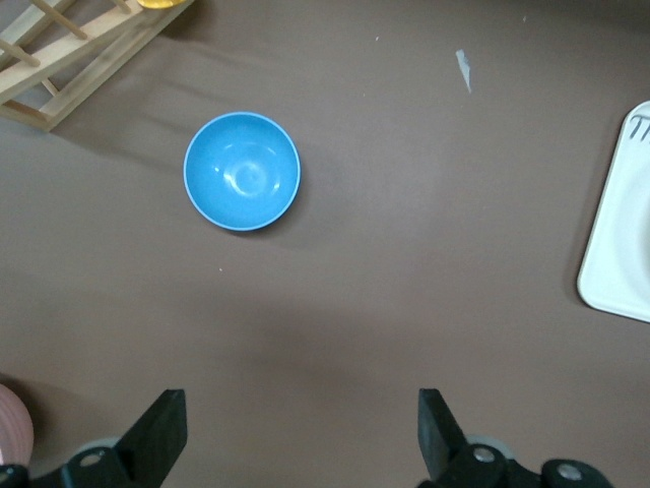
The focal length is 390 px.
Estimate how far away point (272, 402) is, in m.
0.513
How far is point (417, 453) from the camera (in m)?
0.511
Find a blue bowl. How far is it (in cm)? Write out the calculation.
Position in the image: (242, 163)
Edge pixels: (242, 112), (242, 230)
Apparent span = 230 - 112 = 118 px
True span ≈ 13.5 cm
Depth = focal length × true span / apparent span = 390 × 13.5 / 118 = 44.6 cm
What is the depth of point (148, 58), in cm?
49.6
